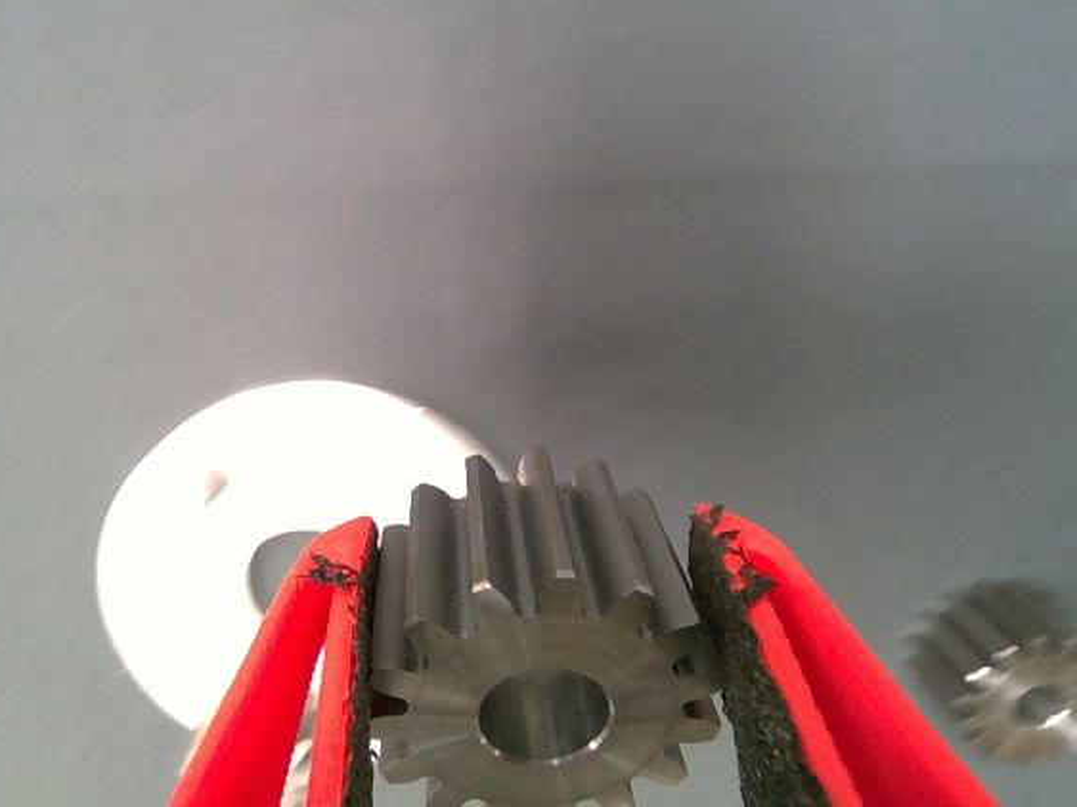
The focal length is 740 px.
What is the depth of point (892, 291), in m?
0.22
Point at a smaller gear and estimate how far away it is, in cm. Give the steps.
Pixel: (532, 656)
Endpoints: (375, 628), (706, 628)
Size in the image = 706 - 375 = 331 px
Physical size ~ 3.7 cm
Depth = focal length * physical size / size in the image = 740 * 3.7 / 331 = 8.3 cm
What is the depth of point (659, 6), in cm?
19.2
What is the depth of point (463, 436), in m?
0.23
